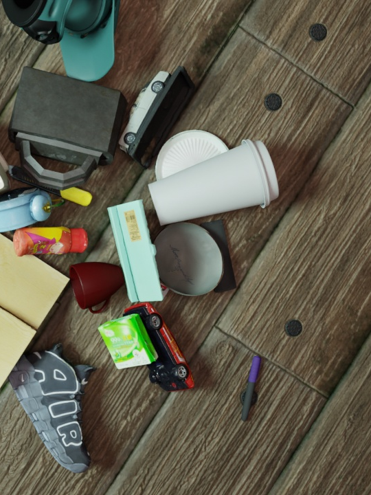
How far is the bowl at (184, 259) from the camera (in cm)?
120.6
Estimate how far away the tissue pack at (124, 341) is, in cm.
119.4
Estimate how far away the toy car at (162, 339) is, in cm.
121.0
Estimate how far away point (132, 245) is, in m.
1.144
